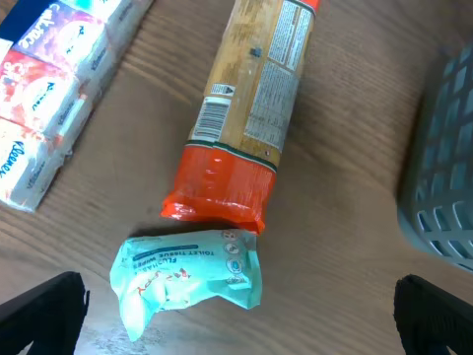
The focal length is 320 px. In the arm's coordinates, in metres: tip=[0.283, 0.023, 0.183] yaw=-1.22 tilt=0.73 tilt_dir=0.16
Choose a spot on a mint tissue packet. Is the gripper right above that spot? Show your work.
Mint tissue packet: pixel (188, 278)
Spot straight below the gripper: (203, 275)
Offset right in the image ≈ -0.010 m
Offset up in the image ≈ -0.003 m
Image right, in the arm's axes = (cos(yaw), sin(yaw)) = (cos(-1.22), sin(-1.22)) = (0.344, -0.939)
Image up, in the arm's axes = (-sin(yaw), cos(yaw)) = (0.939, 0.344)
Move = offset right · image right + offset up · image up = -0.010 · (0.344, -0.939) + (-0.003) · (0.939, 0.344) = (-0.006, 0.008) m
Goal = tip + move = (0.283, 0.023) + (-0.006, 0.008) = (0.277, 0.031) m
Distance to move = √((-0.006)² + 0.008²) = 0.010 m
Lined up (within 0.02 m)? 0.010 < 0.02, so yes
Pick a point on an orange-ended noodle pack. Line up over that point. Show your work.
Orange-ended noodle pack: pixel (252, 99)
Spot straight below the gripper: (203, 275)
Offset right in the image ≈ 0.040 m
Offset up in the image ≈ 0.154 m
Image right, in the arm's axes = (cos(yaw), sin(yaw)) = (cos(-1.22), sin(-1.22)) = (0.344, -0.939)
Image up, in the arm's axes = (-sin(yaw), cos(yaw)) = (0.939, 0.344)
Move = offset right · image right + offset up · image up = 0.040 · (0.344, -0.939) + 0.154 · (0.939, 0.344) = (0.158, 0.015) m
Goal = tip + move = (0.283, 0.023) + (0.158, 0.015) = (0.441, 0.038) m
Distance to move = √(0.158² + 0.015²) = 0.159 m
Lined up already (within 0.02 m)? 0.159 ≥ 0.02, so no
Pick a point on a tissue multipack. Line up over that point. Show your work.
Tissue multipack: pixel (21, 99)
Spot straight below the gripper: (203, 275)
Offset right in the image ≈ -0.142 m
Offset up in the image ≈ 0.125 m
Image right, in the arm's axes = (cos(yaw), sin(yaw)) = (cos(-1.22), sin(-1.22)) = (0.344, -0.939)
Image up, in the arm's axes = (-sin(yaw), cos(yaw)) = (0.939, 0.344)
Move = offset right · image right + offset up · image up = -0.142 · (0.344, -0.939) + 0.125 · (0.939, 0.344) = (0.069, 0.176) m
Goal = tip + move = (0.283, 0.023) + (0.069, 0.176) = (0.352, 0.199) m
Distance to move = √(0.069² + 0.176²) = 0.189 m
Lined up already (within 0.02 m)? 0.189 ≥ 0.02, so no
